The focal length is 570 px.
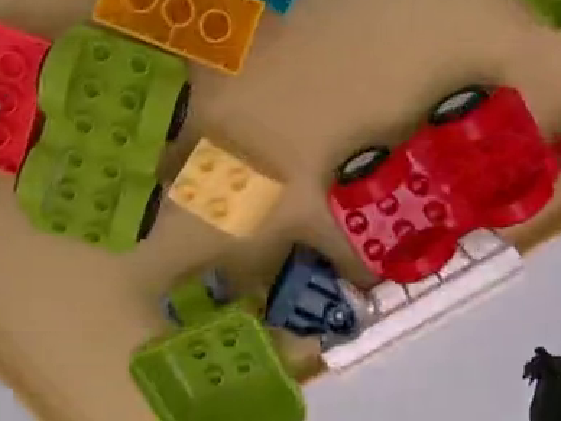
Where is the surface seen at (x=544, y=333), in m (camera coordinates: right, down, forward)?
(0.139, 0.065, 0.306)

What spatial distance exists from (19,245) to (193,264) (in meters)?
0.09

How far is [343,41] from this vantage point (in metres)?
0.25

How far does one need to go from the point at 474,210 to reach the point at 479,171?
0.02 meters

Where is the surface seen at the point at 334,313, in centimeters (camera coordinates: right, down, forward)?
(2.4, 4.6, 25.8)

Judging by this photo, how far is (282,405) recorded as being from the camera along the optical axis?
0.27 meters

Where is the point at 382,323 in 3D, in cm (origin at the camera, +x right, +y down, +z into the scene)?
(4.5, 5.0, 25.4)

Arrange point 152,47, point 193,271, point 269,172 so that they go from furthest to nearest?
point 193,271
point 269,172
point 152,47

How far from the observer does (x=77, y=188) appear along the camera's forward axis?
0.808 feet

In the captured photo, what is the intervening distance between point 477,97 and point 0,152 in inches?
8.40

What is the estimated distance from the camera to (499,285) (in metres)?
0.25

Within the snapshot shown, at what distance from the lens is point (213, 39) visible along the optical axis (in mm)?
230

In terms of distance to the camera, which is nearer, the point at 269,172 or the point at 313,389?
the point at 269,172

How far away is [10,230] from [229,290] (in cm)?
11.4

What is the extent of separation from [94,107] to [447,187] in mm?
156

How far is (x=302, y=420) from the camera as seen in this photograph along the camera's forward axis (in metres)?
0.27

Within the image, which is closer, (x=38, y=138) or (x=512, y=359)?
(x=38, y=138)

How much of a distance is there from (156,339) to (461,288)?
0.14 m

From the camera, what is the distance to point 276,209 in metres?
0.28

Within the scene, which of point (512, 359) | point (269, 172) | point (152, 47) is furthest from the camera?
point (512, 359)

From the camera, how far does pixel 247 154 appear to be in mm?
267

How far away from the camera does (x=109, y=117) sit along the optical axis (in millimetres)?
237

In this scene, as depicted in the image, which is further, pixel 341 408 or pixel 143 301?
pixel 341 408
